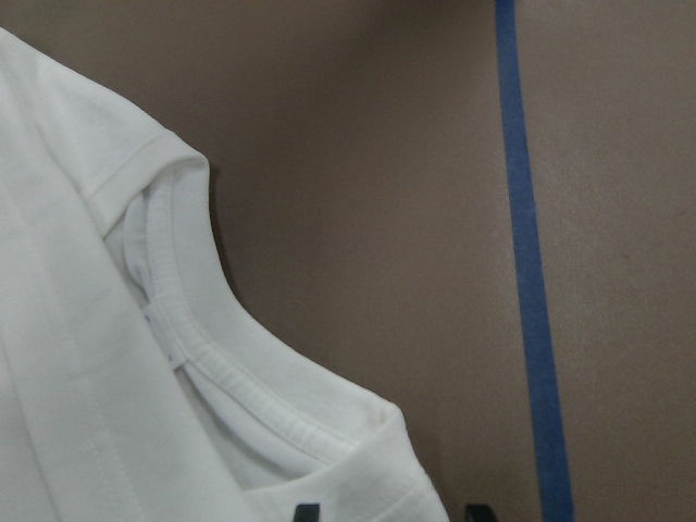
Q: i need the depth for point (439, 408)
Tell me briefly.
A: 176 mm from the camera.
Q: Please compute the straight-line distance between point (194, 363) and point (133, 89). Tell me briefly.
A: The distance is about 164 mm.
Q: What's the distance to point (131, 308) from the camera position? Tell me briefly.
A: 196 mm from the camera.
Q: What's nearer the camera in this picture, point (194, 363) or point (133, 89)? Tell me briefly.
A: It looks like point (194, 363) is nearer.
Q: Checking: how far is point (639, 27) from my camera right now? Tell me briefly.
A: Its depth is about 254 mm.
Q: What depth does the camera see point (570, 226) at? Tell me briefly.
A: The camera is 205 mm from point (570, 226).
